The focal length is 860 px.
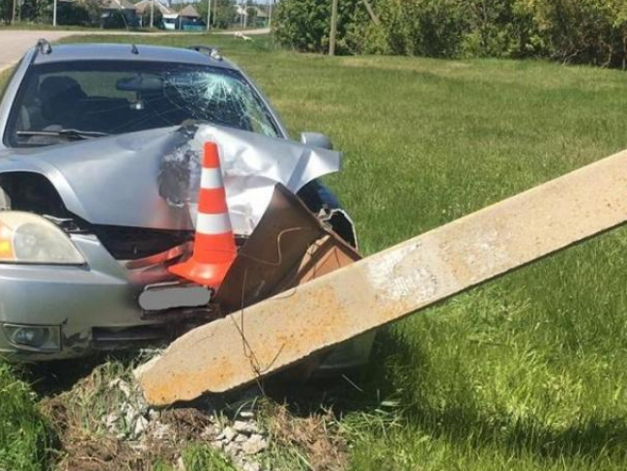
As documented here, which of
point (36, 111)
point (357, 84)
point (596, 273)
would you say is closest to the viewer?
point (36, 111)

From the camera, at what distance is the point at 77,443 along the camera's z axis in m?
3.17

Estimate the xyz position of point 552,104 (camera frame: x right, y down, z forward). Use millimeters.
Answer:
(5059, -2767, 18308)

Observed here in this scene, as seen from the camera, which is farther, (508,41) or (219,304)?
(508,41)

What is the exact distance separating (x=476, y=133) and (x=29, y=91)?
972 cm

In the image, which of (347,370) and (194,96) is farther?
(194,96)

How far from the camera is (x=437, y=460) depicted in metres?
3.17

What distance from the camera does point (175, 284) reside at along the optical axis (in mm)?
3370

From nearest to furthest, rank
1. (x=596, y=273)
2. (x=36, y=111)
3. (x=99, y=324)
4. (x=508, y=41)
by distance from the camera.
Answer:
(x=99, y=324), (x=36, y=111), (x=596, y=273), (x=508, y=41)

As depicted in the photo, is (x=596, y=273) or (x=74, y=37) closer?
(x=596, y=273)

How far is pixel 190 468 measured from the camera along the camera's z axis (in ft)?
9.72

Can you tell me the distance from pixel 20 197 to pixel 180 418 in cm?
130

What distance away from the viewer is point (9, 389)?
3.30 m

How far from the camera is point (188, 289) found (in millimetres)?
3293

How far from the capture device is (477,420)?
3489 mm

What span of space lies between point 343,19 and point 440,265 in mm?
49907

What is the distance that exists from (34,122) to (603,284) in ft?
11.3

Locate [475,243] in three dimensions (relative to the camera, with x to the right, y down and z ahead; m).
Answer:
(0.49, 0.02, 2.62)

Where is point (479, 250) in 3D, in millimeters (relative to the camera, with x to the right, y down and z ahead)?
(502, 43, 2615)

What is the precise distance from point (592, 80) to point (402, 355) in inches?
824

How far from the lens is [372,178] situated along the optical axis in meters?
8.72

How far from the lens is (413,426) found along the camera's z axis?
11.2 feet

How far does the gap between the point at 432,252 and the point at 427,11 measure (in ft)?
137
